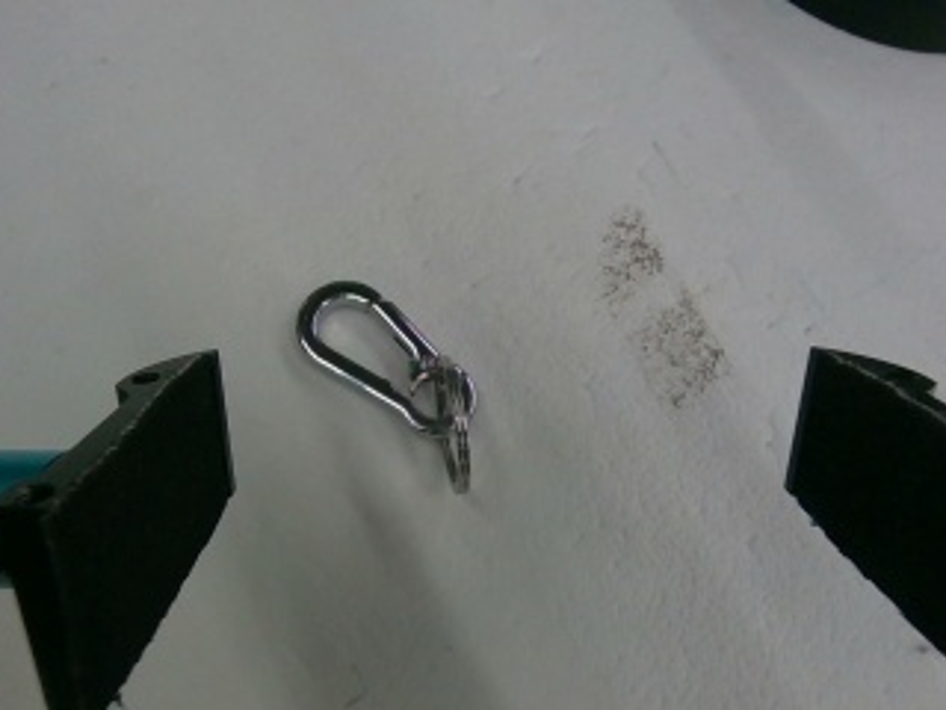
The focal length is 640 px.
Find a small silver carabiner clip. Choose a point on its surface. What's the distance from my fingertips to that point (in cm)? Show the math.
Where the fingertips would meet: pixel (491, 403), depth: about 11.2 cm
Small silver carabiner clip: pixel (433, 371), depth: about 15.7 cm
Forward = object depth - fingertip depth = 15.7 - 11.2 = 4.5 cm
Right of the fingertips: about -1.1 cm
Down from the fingertips: about -0.4 cm
Total distance = sqrt(forward^2 + right^2 + down^2) = sqrt(4.5^2 + (-1.1)^2 + (-0.4)^2) = 4.6 cm
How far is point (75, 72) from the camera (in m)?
0.175
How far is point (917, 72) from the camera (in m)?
0.201
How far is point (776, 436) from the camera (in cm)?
16.3
